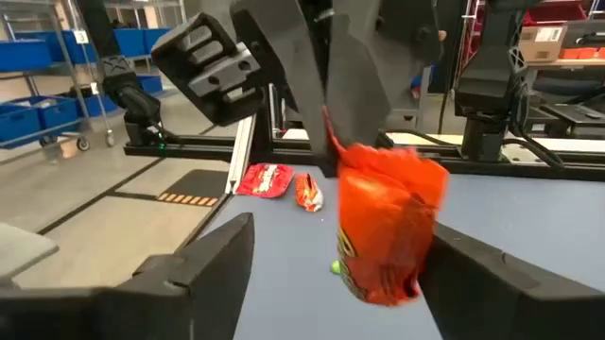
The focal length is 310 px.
camera range to the spot at [535, 168] (m) = 0.4
the spot at [49, 114] depth from viewpoint (m) = 2.8
which farther the spot at [127, 241] vs the spot at [97, 183] = spot at [97, 183]
camera-to-spot at [577, 270] distance (m) = 0.3
line length the spot at [49, 114] to the spot at [97, 183] (m) = 1.1
